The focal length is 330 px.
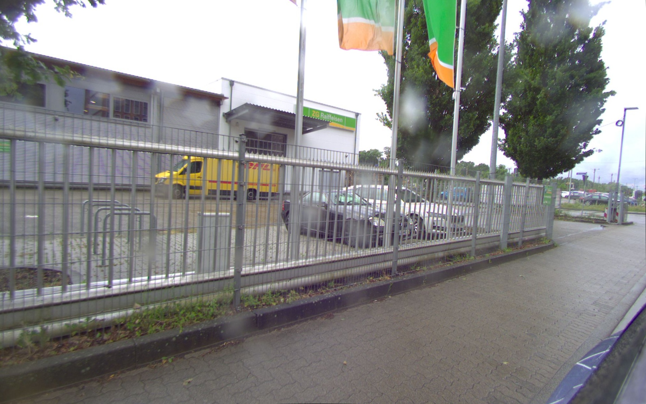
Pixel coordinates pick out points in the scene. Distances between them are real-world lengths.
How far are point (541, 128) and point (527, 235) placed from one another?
13.7 metres

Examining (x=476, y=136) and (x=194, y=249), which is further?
(x=476, y=136)

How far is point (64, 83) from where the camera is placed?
2.63 meters

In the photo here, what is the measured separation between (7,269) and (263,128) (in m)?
23.4

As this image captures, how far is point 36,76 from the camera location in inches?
101

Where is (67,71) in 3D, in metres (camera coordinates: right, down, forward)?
(-2.00, -0.97, 2.66)

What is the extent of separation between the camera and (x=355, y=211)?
14.6 ft

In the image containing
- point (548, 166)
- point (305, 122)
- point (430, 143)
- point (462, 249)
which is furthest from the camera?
point (548, 166)

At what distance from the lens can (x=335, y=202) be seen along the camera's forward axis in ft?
13.1

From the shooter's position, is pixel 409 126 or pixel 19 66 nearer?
pixel 19 66

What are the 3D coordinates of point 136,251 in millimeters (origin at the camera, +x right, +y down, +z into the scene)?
(-3326, 945, 6093)

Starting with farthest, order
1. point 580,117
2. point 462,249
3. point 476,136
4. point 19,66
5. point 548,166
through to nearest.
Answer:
point 548,166, point 580,117, point 476,136, point 462,249, point 19,66

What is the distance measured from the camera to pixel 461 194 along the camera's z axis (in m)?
6.38

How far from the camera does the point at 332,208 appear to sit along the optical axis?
417 centimetres

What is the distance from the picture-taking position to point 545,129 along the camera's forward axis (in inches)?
805

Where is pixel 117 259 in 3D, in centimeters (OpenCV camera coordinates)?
(-329, 97, 546)

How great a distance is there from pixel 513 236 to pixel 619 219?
16.3m

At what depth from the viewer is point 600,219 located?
1823cm

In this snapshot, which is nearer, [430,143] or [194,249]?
[194,249]

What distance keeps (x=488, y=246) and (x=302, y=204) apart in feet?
16.5

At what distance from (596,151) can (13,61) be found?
24.8 meters

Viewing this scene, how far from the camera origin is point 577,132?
60.9 feet

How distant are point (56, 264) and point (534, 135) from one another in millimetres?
22474
